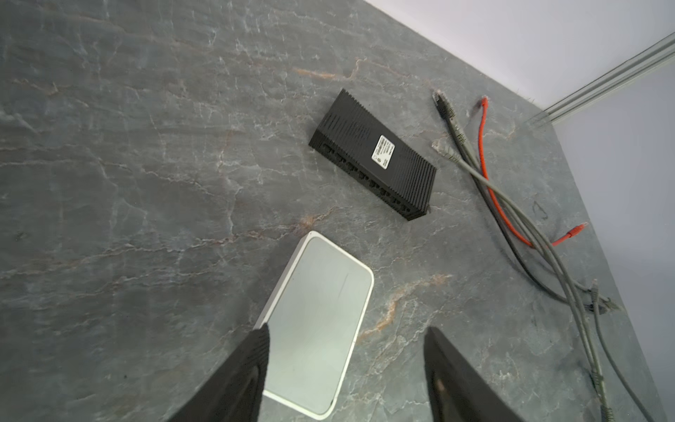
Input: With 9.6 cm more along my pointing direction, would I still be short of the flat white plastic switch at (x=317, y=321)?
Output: no
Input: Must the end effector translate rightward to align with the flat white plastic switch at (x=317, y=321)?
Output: no
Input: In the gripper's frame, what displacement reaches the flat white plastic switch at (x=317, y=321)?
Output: left: 1.6 cm, down: 6.0 cm, forward: 5.9 cm
